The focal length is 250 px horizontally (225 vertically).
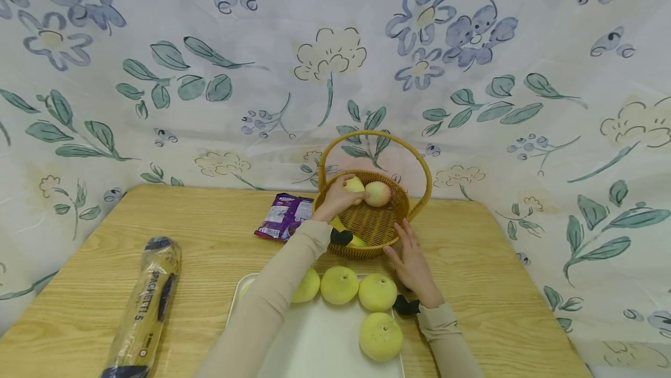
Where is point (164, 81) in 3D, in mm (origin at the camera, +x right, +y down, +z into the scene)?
(-327, -221, 458)

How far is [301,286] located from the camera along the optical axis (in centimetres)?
43.4

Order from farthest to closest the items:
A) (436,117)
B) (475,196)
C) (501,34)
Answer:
(475,196) > (436,117) > (501,34)

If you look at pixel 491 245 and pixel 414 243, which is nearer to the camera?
pixel 414 243

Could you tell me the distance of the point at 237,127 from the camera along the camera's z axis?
21.09 inches

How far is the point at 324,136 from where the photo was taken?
0.580 metres

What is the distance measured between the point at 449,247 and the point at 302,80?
536mm

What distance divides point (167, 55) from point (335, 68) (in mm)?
287

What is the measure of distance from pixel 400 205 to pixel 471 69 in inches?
14.17

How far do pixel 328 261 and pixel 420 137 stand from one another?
15.24 inches

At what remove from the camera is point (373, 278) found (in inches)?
18.13

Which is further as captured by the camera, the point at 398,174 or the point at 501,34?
the point at 398,174

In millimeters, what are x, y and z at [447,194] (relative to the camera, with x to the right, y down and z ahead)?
(308, 15, 730)

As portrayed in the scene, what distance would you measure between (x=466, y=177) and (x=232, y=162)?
614 millimetres

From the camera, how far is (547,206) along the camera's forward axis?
1.786 ft

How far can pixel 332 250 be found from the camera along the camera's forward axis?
1.874 ft

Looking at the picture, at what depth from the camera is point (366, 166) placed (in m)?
0.672

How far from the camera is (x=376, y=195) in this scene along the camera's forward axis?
0.649 metres

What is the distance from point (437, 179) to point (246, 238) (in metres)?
0.524

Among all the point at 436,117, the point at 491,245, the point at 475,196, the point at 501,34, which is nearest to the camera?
the point at 501,34

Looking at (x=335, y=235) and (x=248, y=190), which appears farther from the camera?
(x=248, y=190)

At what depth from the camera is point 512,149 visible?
0.593 m

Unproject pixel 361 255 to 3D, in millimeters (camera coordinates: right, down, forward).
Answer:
(41, 161, 544)
